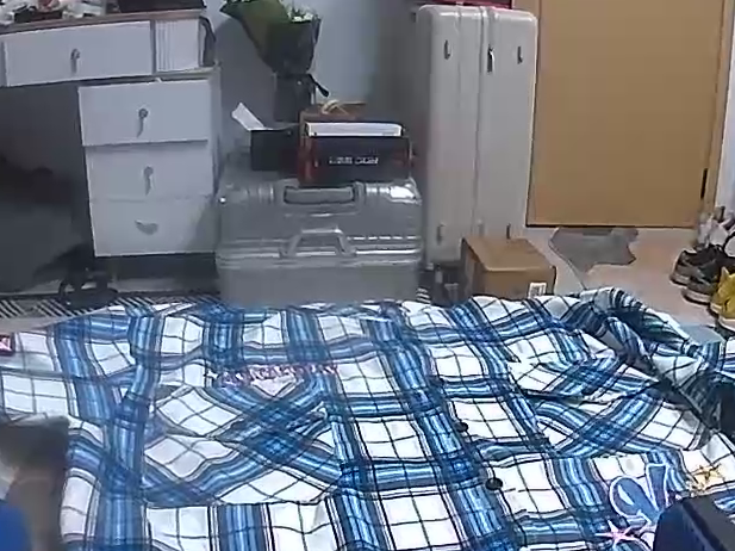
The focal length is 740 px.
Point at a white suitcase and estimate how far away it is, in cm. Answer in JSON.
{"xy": [474, 55], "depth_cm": 150.0}
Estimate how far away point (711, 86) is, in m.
1.91
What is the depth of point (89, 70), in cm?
154.6
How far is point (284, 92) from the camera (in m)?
1.88
